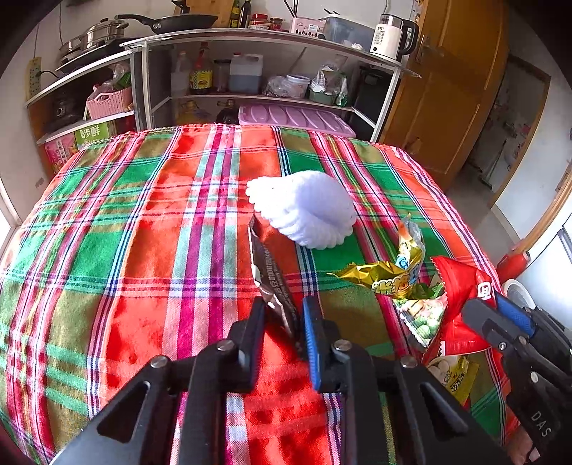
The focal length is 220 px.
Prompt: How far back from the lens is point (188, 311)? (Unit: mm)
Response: 114 mm

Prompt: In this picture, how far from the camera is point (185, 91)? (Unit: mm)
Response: 796 mm

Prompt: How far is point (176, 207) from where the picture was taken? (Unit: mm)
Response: 162 mm

